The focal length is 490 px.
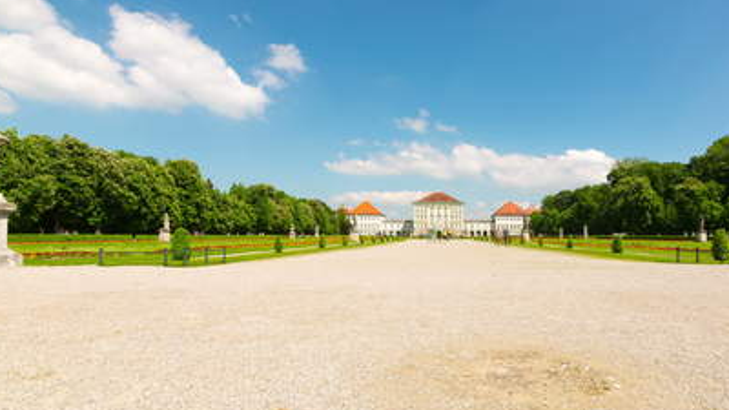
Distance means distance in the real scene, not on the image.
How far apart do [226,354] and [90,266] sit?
58.0 ft

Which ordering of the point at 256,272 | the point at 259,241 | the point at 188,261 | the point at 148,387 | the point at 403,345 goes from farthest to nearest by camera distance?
the point at 259,241 → the point at 188,261 → the point at 256,272 → the point at 403,345 → the point at 148,387

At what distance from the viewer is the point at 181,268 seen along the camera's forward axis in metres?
21.5

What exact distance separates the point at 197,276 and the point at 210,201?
207 ft

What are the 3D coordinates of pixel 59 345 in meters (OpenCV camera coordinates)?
(-4.02, 1.86, 7.62)

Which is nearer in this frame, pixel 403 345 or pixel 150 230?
pixel 403 345

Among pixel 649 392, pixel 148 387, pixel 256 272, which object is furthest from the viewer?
pixel 256 272

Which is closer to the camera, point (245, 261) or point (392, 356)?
point (392, 356)

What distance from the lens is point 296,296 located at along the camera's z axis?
40.1 ft

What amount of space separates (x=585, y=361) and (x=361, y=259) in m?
23.5

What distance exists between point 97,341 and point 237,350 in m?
2.19

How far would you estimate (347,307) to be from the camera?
10.4 metres

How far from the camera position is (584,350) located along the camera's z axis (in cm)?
619

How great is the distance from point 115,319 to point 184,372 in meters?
4.04

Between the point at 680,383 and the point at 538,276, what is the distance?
1191 cm

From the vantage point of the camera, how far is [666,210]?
65613mm

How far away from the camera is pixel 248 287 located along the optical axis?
1431cm

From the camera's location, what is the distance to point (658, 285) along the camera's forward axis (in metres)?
13.0

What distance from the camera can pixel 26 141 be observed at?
5492 centimetres

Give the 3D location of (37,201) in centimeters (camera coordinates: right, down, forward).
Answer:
(-2958, -60, 5146)

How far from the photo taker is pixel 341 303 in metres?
11.0

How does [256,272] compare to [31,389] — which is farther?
[256,272]

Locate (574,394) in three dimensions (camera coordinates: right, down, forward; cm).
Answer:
(206, 184, 466)
